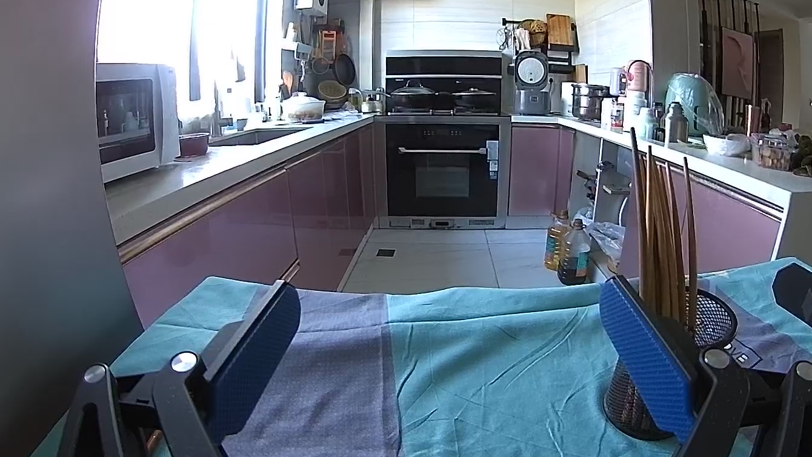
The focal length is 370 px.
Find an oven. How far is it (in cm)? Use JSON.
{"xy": [446, 165], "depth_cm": 248.4}
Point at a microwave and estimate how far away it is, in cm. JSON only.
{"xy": [137, 124], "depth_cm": 59.2}
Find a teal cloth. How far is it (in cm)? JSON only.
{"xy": [218, 302], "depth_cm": 36.5}
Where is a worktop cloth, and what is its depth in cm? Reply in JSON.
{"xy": [440, 428], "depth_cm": 23.2}
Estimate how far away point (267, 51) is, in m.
2.080
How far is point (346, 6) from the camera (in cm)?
267.5
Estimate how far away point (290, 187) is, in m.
1.100
